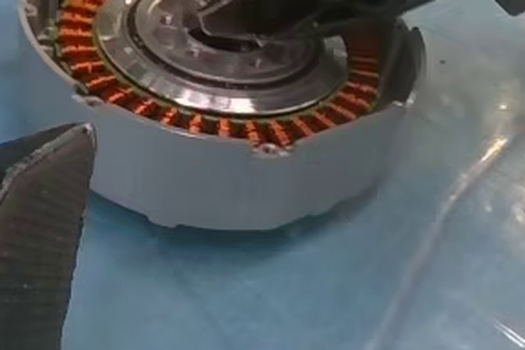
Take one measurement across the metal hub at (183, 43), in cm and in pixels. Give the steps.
Actual size ~ 5.5 cm
Edge pixels: (99, 11), (324, 97)
Size in the image = sqrt((324 - 99)**2 + (97 - 11)**2) = 241 px
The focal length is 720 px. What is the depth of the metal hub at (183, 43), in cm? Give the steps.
Depth = focal length * actual size / size in the image = 720 * 5.5 / 241 = 16.4 cm
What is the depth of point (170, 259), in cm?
15.8
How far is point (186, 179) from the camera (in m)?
0.14
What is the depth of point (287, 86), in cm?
15.8
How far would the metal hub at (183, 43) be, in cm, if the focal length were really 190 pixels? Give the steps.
Depth = focal length * actual size / size in the image = 190 * 5.5 / 241 = 4.3 cm
